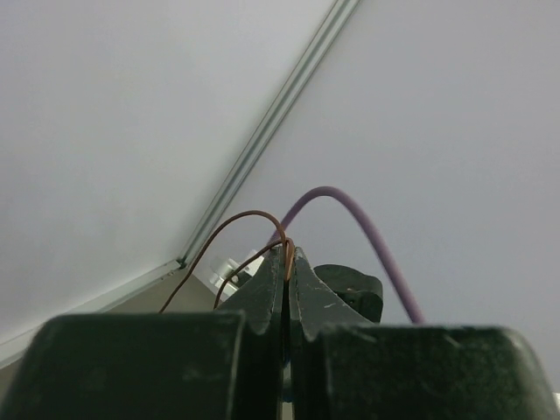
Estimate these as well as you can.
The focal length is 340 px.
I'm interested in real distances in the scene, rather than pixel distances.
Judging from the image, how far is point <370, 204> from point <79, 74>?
51.4 centimetres.
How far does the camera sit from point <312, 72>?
64.6 centimetres.
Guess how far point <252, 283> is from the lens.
10.1 centimetres.
